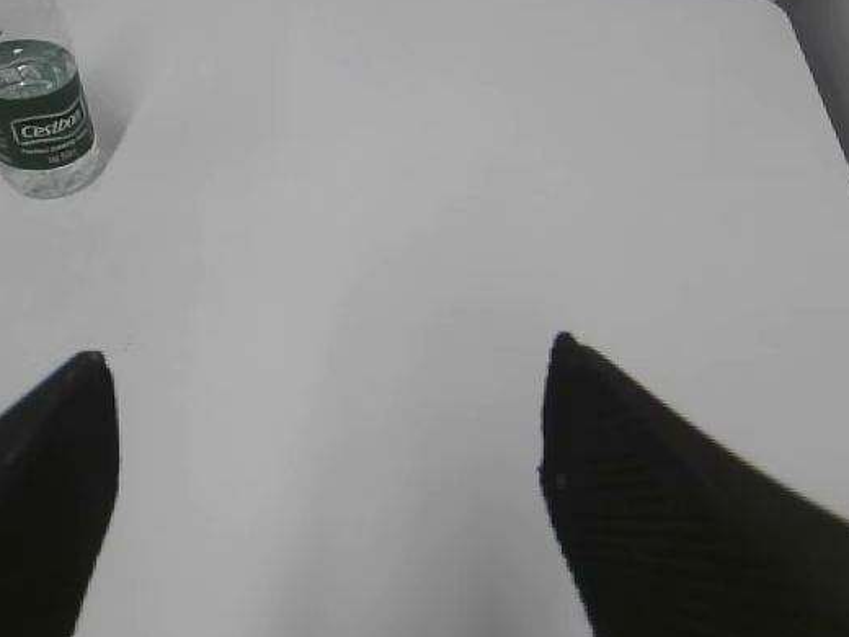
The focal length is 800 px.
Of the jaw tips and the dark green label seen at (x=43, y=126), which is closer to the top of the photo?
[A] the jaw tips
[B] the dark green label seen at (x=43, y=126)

[B] the dark green label seen at (x=43, y=126)

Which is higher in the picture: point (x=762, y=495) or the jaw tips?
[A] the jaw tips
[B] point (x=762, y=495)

[A] the jaw tips

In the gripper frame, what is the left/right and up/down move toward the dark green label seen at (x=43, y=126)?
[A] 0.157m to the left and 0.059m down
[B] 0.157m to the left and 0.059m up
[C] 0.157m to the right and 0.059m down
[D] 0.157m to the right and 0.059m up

[A] 0.157m to the left and 0.059m down

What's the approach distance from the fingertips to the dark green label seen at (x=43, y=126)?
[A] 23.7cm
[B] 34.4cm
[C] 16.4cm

[B] 34.4cm

